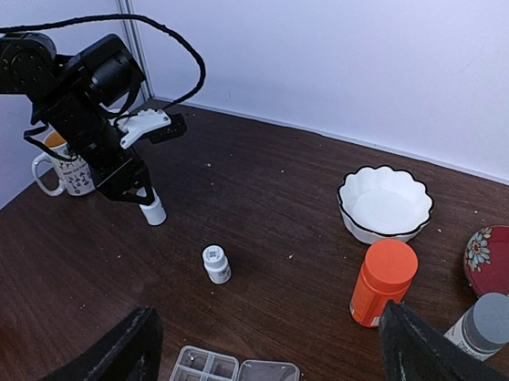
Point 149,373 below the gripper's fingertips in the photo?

yes

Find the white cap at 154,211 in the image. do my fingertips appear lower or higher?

lower

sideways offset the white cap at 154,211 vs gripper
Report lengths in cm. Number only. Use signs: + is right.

-16.9

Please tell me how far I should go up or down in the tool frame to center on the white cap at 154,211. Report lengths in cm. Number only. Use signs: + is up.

-16.1

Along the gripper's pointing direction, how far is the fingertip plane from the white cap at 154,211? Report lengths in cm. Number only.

31.0

